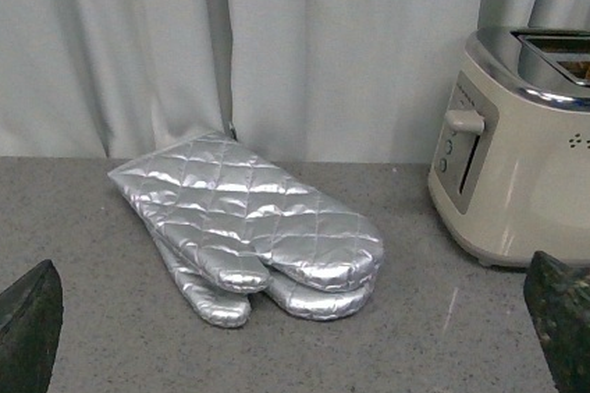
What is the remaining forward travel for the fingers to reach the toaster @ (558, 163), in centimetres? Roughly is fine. 31 centimetres
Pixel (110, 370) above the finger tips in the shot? no
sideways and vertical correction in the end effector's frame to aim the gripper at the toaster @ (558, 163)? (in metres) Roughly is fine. 0.25 metres to the right, 0.15 metres down
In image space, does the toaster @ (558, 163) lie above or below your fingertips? above
